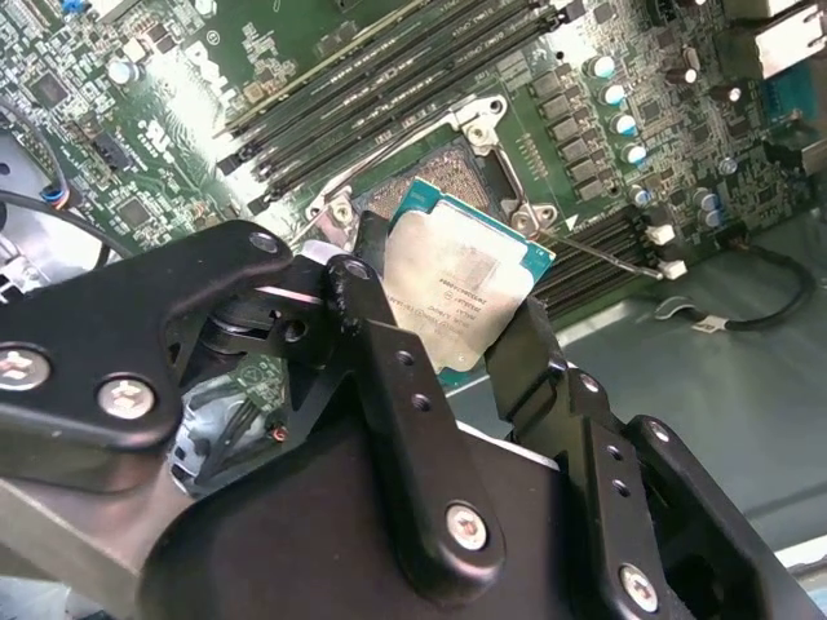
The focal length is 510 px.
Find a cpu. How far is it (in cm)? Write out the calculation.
Pixel: (455, 288)
Edges: (385, 247), (511, 319)
Apparent size = sqrt((511 - 385)**2 + (319 - 247)**2) = 145 px
Real size ~ 4.1 cm
Distance = focal length * real size / apparent size = 510 * 4.1 / 145 = 14.4 cm
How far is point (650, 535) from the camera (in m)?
0.079
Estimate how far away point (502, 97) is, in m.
0.220
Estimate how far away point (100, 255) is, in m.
0.253
